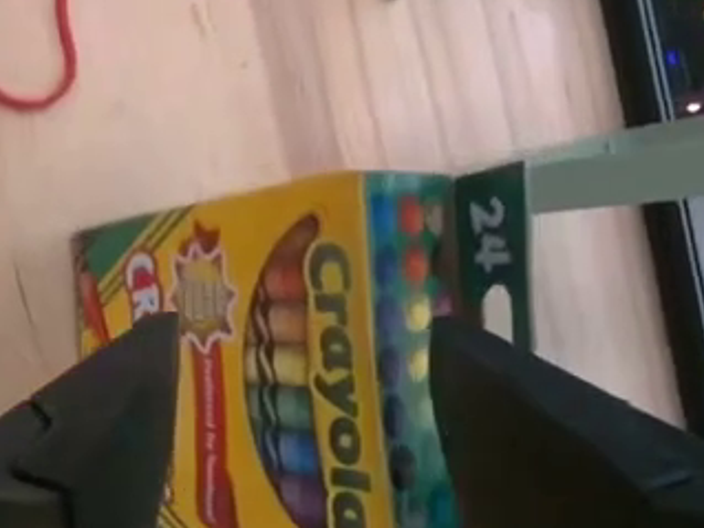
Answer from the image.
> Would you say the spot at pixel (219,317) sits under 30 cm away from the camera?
Yes.
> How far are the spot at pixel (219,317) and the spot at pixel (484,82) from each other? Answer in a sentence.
I'd say 22.9 cm.
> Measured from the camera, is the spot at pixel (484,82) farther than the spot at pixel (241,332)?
Yes.
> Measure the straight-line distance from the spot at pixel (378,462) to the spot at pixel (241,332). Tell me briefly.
Somewhere around 3.6 cm.
